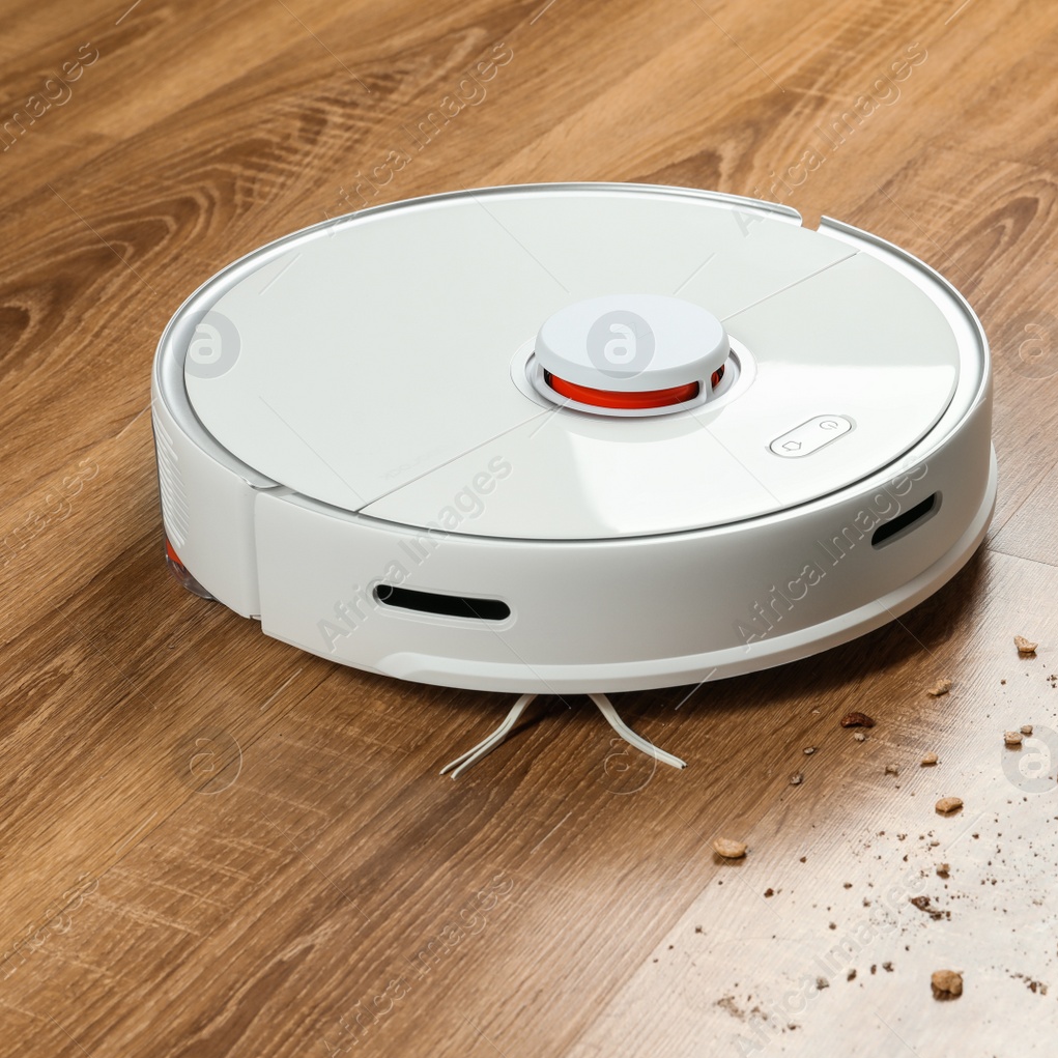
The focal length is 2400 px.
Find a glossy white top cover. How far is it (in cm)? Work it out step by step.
Location: (472, 312)
Endpoints: (187, 372), (975, 359)
Size in pixels = sqrt((975 - 187)^2 + (372 - 359)^2) = 788 px
Real size ≈ 33.8 cm
Depth = focal length * real size / size in pixels = 2400 * 33.8 / 788 = 102.9 cm
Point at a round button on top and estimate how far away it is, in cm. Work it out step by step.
Location: (630, 353)
Endpoints: (536, 356), (730, 350)
Size in pixels = sqrt((730 - 536)^2 + (356 - 350)^2) = 194 px
Real size ≈ 8.1 cm
Depth = focal length * real size / size in pixels = 2400 * 8.1 / 194 = 100.2 cm
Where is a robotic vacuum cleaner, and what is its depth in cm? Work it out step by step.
Location: (571, 436)
Endpoints: (160, 442), (989, 430)
Size in pixels = sqrt((989 - 160)^2 + (442 - 430)^2) = 829 px
Real size ≈ 34.4 cm
Depth = focal length * real size / size in pixels = 2400 * 34.4 / 829 = 99.6 cm
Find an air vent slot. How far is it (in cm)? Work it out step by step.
Location: (441, 604)
Endpoints: (375, 594), (511, 612)
Size in pixels = sqrt((511 - 375)^2 + (612 - 594)^2) = 137 px
Real size ≈ 5.5 cm
Depth = focal length * real size / size in pixels = 2400 * 5.5 / 137 = 96.4 cm
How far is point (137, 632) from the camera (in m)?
1.029
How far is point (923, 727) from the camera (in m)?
0.982
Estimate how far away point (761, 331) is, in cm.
105.8
